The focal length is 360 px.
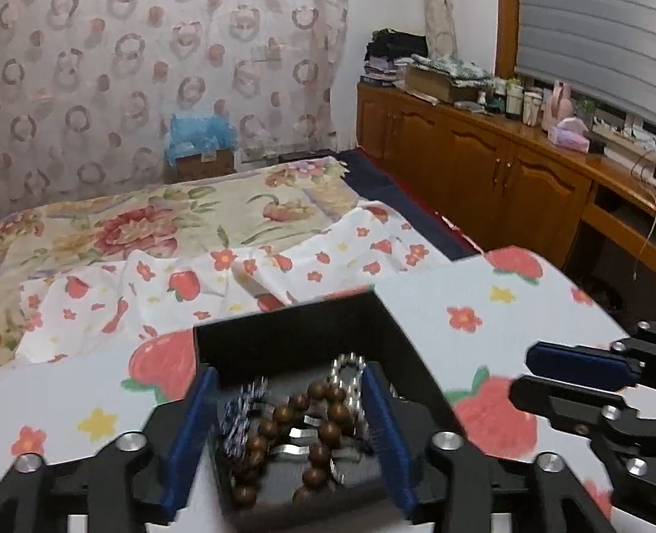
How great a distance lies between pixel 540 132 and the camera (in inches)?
51.78

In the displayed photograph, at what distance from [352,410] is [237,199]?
1.016 metres

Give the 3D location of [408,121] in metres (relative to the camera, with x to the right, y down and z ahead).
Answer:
(0.433, -0.755, 1.771)

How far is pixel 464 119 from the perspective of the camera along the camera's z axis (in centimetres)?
142.9

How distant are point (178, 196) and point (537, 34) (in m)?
1.828

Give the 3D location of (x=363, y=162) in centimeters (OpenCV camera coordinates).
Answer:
(14.4, -40.5, 138.6)

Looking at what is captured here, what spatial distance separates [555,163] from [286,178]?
3.241 feet

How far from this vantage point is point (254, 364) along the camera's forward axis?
9.52 inches

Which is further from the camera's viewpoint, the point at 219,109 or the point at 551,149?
the point at 219,109

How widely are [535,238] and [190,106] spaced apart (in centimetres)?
176.7

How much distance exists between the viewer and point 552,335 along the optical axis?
0.302 meters

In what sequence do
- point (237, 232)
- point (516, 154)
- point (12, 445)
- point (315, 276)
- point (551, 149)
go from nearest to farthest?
point (12, 445), point (315, 276), point (237, 232), point (551, 149), point (516, 154)

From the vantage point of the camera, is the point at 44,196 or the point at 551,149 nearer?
the point at 551,149

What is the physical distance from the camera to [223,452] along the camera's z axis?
0.184m

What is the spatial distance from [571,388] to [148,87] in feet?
6.564

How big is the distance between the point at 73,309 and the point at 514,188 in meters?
1.498

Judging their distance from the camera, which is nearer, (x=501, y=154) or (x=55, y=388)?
(x=55, y=388)

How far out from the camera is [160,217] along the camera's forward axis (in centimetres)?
102.1

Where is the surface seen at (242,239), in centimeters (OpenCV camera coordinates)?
(-22.8, -7.2, 95.4)

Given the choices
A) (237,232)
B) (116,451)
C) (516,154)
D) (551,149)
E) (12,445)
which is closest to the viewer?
(116,451)

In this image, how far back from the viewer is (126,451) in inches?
2.44

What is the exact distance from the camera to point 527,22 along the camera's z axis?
133.5 cm

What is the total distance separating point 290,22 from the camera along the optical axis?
1.649 m
